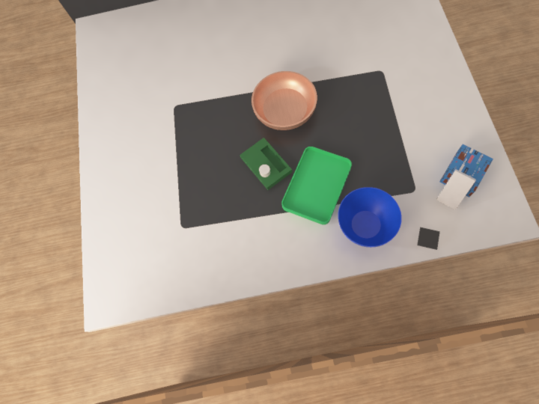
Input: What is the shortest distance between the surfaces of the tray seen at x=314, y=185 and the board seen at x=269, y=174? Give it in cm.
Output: roughly 1.0 centimetres
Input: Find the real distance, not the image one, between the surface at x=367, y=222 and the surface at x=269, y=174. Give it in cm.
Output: roughly 28.1 centimetres
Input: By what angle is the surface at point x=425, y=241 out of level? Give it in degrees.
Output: roughly 0°
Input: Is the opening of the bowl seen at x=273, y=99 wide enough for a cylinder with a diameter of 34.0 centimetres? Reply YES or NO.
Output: NO
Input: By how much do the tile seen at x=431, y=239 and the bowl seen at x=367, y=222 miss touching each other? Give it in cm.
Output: roughly 7.4 centimetres
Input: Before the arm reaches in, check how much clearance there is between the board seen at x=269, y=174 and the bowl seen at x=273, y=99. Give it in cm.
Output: roughly 3.2 centimetres
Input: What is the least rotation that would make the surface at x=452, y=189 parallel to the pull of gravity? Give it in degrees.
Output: roughly 45°
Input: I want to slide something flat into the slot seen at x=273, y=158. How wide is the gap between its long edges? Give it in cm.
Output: roughly 2.5 centimetres
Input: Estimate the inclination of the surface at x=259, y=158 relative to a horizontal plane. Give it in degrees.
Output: roughly 0°
